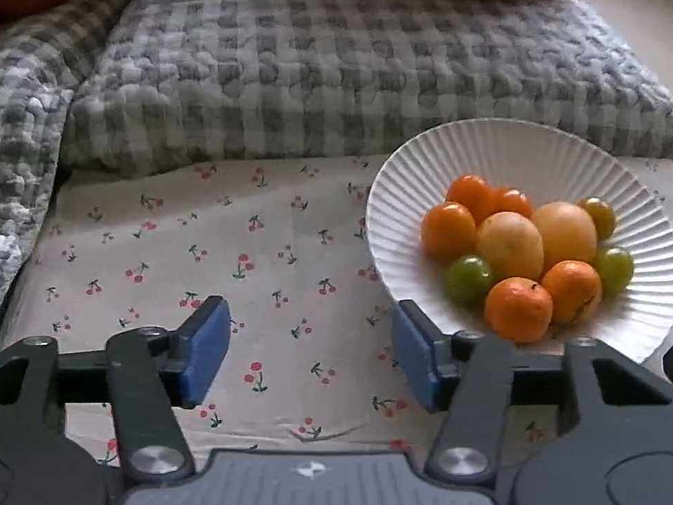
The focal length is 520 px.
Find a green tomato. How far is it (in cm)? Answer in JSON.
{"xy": [466, 281], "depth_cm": 27.2}
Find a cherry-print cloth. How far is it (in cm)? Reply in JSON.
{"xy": [270, 237], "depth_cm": 34.5}
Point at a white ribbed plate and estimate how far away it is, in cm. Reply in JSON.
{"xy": [535, 159], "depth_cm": 35.7}
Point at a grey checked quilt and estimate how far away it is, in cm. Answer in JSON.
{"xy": [208, 68], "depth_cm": 37.9}
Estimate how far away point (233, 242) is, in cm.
34.2
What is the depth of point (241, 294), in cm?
31.7
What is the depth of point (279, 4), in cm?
44.5
